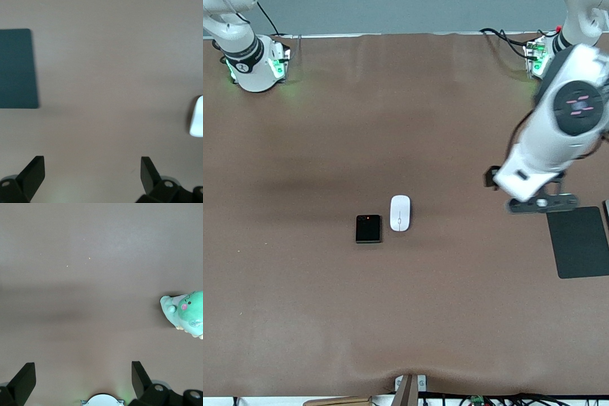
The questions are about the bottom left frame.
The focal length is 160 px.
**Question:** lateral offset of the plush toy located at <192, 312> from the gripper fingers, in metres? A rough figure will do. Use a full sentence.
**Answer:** Relative to the jaws, the side-to-side position of the plush toy located at <192, 312> is 0.28m right.

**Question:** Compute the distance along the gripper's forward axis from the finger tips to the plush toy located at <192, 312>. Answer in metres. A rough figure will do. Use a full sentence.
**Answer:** The forward offset of the plush toy located at <192, 312> from the gripper's fingertips along the tool axis is 0.27m.

